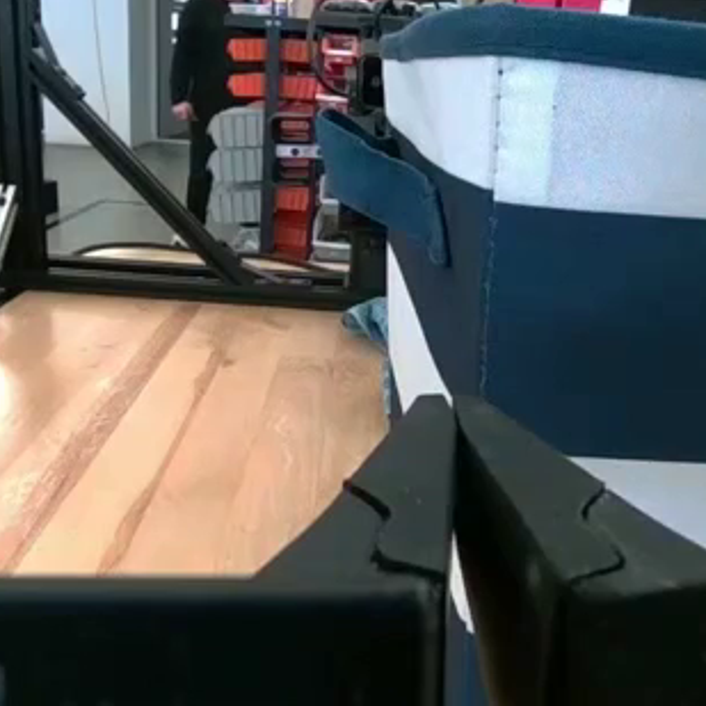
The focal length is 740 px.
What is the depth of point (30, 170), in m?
0.723
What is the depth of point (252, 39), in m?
2.671
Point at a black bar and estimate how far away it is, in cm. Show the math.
Position in the image: (53, 81)
Opposite edges: (30, 61), (243, 284)
Size in the image = √((243 − 30)² + (284 − 61)²) = 308 px
Real size ≈ 29.1 cm
Distance = focal length × real size ÷ size in the image = 740 × 29.1 ÷ 308 = 69.9 cm
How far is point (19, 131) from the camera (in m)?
0.708
